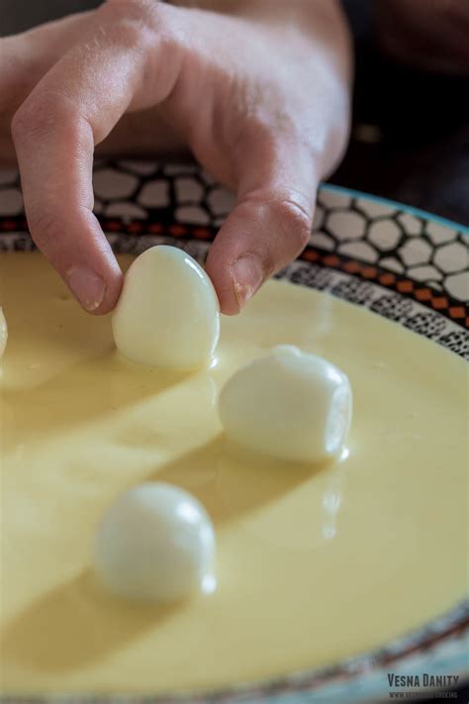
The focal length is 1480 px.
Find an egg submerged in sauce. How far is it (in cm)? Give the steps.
Position in the image: (167, 311)
Endpoints: (158, 246), (174, 368)
Size in pixels = sqrt((174 - 158)^2 + (368 - 246)^2) = 123 px
Real size: about 3.0 cm
Depth = focal length * real size / size in pixels = 1480 * 3.0 / 123 = 36.1 cm
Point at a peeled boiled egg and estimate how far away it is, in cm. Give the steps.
Position in the image: (288, 406)
Endpoints: (220, 397), (351, 414)
Size in pixels = sqrt((351 - 220)^2 + (414 - 397)^2) = 132 px
Real size: about 2.9 cm
Depth = focal length * real size / size in pixels = 1480 * 2.9 / 132 = 32.5 cm
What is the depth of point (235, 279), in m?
0.37
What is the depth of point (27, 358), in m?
0.36
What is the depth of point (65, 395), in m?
0.35
